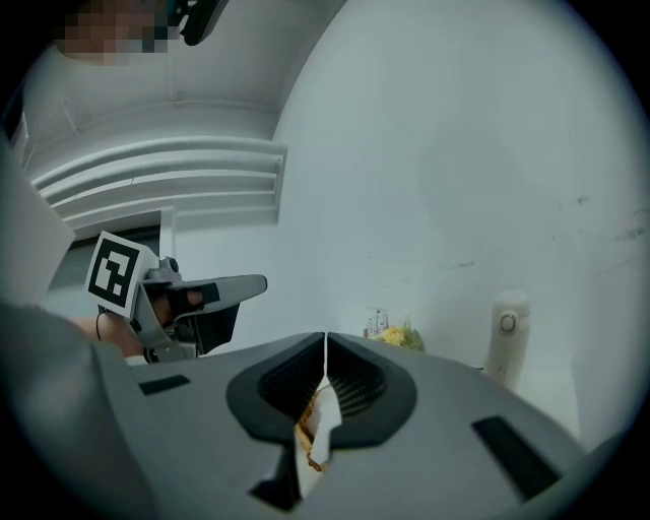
### Estimate the real-world distance between the spot at (266, 135) and the spot at (307, 304).
186.7 cm

### Say the depth of the spot at (307, 304).
99.3 cm

### I need to know which of the spot at (343, 303) and the spot at (266, 135) is farther from the camera.
the spot at (266, 135)

### Which lies at a shorter distance from the camera: the spot at (219, 232) or the spot at (430, 309)?
the spot at (430, 309)

### Estimate the distance from the camera to the spot at (214, 260).
107.5 cm

### How far is the spot at (214, 260) to the spot at (219, 232)?
25.6 cm

### Would the spot at (387, 141) be more than 60 cm from the camera in this shot?
no

